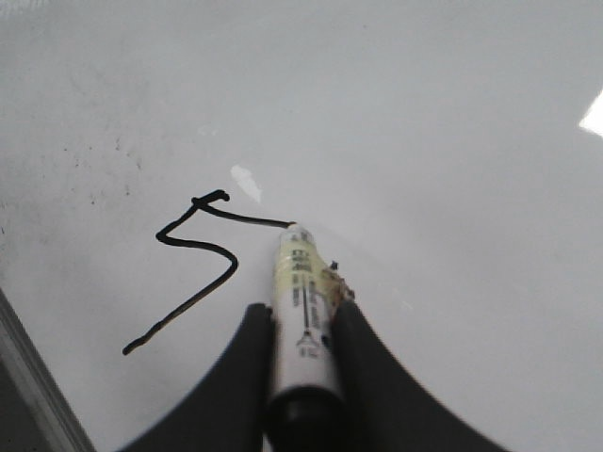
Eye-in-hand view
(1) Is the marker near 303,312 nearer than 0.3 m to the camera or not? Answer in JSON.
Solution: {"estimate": true}
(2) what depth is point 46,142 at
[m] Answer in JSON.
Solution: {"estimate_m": 0.270}
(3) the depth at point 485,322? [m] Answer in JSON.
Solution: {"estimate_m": 0.176}
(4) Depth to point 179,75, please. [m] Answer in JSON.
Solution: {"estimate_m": 0.243}
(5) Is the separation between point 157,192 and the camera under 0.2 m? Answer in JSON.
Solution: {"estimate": false}
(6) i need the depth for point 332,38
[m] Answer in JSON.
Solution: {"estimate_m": 0.215}
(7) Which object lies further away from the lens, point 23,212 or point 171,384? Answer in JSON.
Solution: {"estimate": "point 23,212"}
